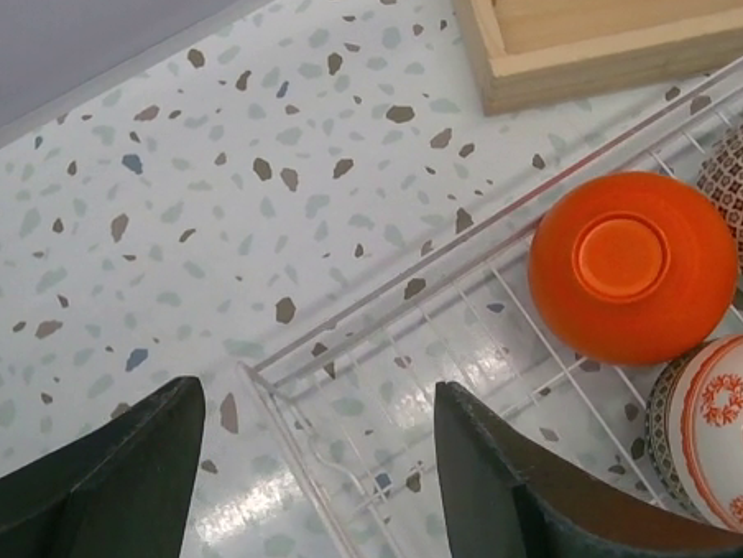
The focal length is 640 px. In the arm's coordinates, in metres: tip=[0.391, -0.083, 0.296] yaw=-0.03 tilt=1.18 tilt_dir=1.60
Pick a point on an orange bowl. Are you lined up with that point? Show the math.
Orange bowl: pixel (632, 260)
Where the gripper would land, going straight down: (386, 466)
Gap right in the picture ≈ 0.132 m
Gap up in the picture ≈ 0.093 m
Picture right, in the arm's axes = (cos(yaw), sin(yaw)) = (cos(-0.03), sin(-0.03)) = (1.000, -0.030)
Picture up, in the arm's axes = (-sin(yaw), cos(yaw)) = (0.030, 1.000)
Move = gap right × picture right + gap up × picture up = 0.132 × (1.000, -0.030) + 0.093 × (0.030, 1.000) = (0.135, 0.089) m
Target = tip + move = (0.391, -0.083) + (0.135, 0.089) = (0.526, 0.006) m
Length of the move = √(0.135² + 0.089²) = 0.162 m
Lined up (within 0.02 m)? 0.162 ≥ 0.02, so no
